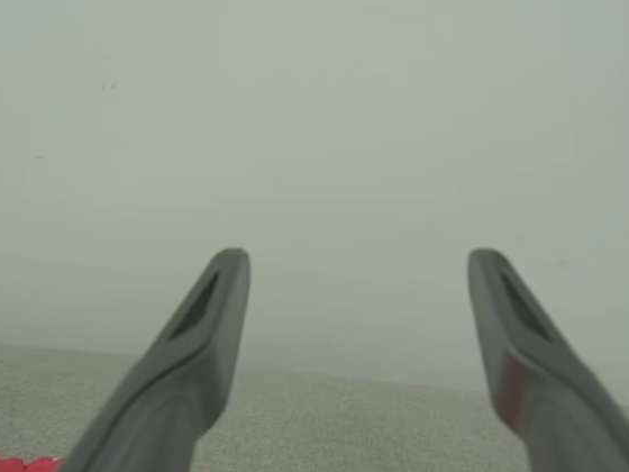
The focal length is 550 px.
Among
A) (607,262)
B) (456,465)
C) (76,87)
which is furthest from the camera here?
(76,87)

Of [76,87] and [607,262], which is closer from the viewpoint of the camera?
[607,262]

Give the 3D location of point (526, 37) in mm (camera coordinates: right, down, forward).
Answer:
(220, -207, 554)

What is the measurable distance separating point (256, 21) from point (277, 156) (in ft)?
0.488

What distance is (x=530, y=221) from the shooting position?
0.601 meters

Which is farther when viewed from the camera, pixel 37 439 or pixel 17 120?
pixel 17 120

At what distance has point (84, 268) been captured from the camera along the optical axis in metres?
0.724

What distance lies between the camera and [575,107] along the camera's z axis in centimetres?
56.1

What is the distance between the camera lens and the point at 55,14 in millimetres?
646

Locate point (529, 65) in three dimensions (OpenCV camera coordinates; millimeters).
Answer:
(227, -180, 561)

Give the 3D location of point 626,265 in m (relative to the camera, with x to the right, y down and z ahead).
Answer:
(0.352, 0.034, 0.593)

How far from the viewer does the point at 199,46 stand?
623 millimetres

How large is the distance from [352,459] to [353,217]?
31.8cm

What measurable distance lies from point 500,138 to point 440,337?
24.6 cm

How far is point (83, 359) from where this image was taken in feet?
1.759

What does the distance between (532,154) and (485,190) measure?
0.208 feet

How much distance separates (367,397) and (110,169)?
1.396 feet

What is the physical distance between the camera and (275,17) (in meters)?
0.599

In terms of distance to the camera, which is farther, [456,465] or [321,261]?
[321,261]

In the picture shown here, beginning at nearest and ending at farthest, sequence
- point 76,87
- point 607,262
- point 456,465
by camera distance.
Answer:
point 456,465
point 607,262
point 76,87

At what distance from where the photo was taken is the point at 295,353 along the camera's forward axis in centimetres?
69.7

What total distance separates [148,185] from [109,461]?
64.0 centimetres

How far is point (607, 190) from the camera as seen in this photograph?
1.891 feet
